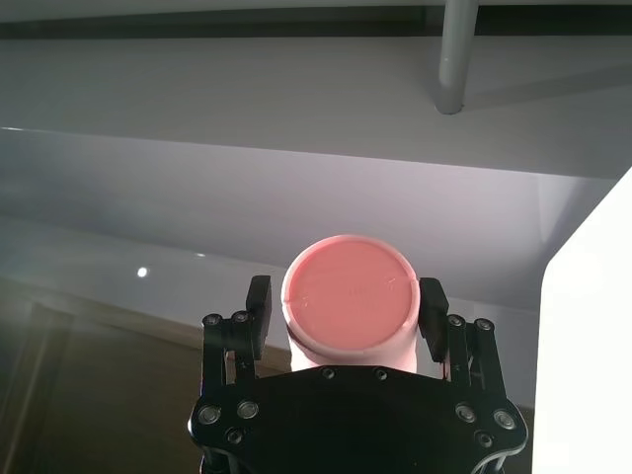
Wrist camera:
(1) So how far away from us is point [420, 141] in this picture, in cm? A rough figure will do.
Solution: The camera is 68 centimetres from point [420, 141].
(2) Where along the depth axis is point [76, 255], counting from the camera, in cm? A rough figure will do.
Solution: Depth: 133 centimetres.
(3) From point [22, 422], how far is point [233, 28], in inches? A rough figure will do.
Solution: Best guess: 50 inches.
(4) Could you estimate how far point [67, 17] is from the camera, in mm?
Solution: That's 1070 millimetres.
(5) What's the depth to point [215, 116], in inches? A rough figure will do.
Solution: Close to 32 inches.
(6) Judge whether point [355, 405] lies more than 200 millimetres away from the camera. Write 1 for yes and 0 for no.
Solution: 0
